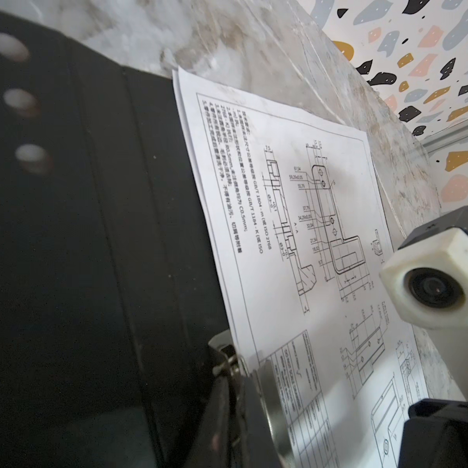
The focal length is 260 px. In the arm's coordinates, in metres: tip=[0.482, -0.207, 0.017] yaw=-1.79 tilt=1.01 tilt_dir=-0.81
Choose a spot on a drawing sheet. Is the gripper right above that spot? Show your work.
Drawing sheet: pixel (281, 166)
Spot straight below the gripper: (224, 395)
Gap right in the image: about 0.043 m
Gap up in the image: about 0.109 m
Image right, in the arm's axes = (cos(yaw), sin(yaw)) = (cos(-1.79), sin(-1.79)) = (-0.217, -0.976)
Image up, in the arm's axes = (-sin(yaw), cos(yaw)) = (0.976, -0.217)
Move = gap right * image right + gap up * image up = 0.043 * (-0.217, -0.976) + 0.109 * (0.976, -0.217) = (0.097, -0.066) m
Goal = tip + move = (0.482, -0.207) + (0.097, -0.066) = (0.579, -0.273) m
Distance to move = sqrt(0.097^2 + (-0.066)^2) = 0.117 m
Lined up (within 0.02 m)? 0.117 >= 0.02, so no
